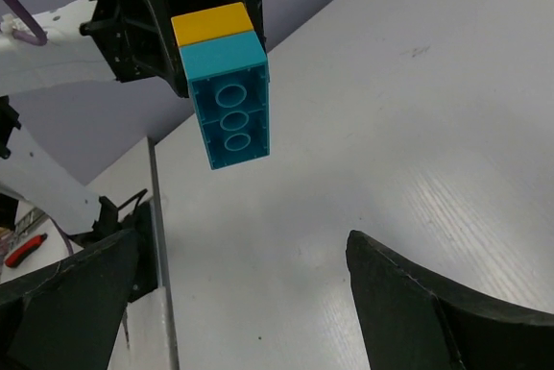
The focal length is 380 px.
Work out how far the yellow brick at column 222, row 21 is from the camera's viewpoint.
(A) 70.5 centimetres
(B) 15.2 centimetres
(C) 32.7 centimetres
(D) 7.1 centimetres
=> (B)
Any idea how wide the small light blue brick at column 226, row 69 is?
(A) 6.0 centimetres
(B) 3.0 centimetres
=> (B)
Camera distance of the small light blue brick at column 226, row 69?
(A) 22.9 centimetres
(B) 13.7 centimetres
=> (B)
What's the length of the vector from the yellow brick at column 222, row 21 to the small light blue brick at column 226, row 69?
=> 2.8 centimetres
